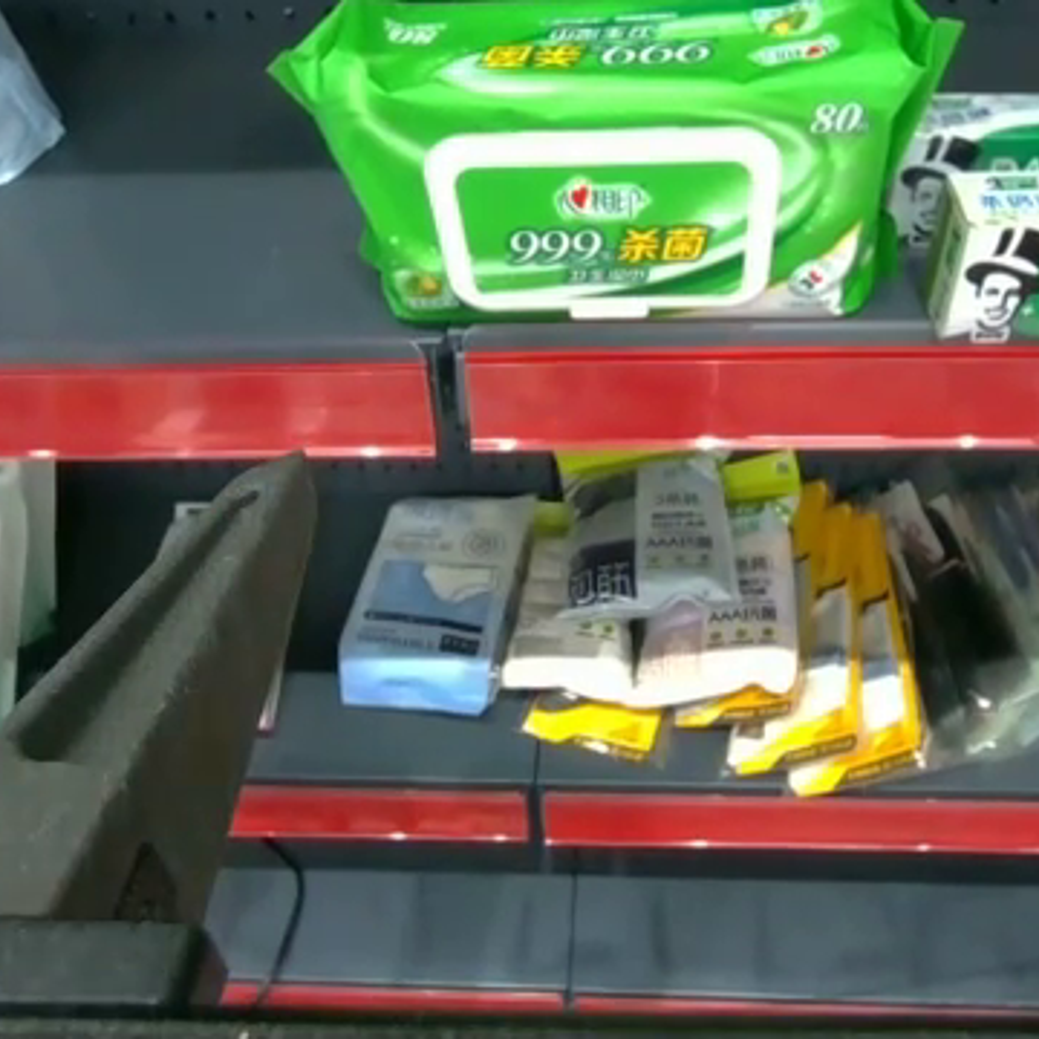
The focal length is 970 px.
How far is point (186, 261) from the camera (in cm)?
44.0
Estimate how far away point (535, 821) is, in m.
0.716
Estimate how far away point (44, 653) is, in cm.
80.0
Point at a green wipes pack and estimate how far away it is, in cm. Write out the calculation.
Position in the image: (619, 160)
Opposite edges: (339, 161), (896, 161)
Span in pixels = 896 - 339 = 557 px
True span ≈ 18.5 cm
Distance = focal length · true span / span in pixels = 970 · 18.5 / 557 = 32.2 cm
